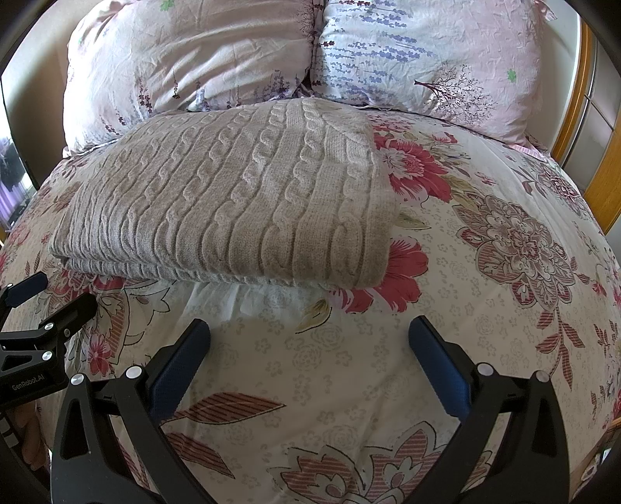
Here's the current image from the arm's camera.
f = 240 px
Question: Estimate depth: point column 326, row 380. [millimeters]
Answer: 93 mm

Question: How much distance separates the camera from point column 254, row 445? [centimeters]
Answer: 7.3 cm

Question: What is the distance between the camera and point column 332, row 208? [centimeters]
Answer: 9.7 cm

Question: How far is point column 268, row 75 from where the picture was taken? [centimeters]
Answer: 25.1 cm

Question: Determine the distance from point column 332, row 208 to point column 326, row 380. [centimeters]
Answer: 7.3 cm

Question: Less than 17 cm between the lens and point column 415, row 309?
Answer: Yes

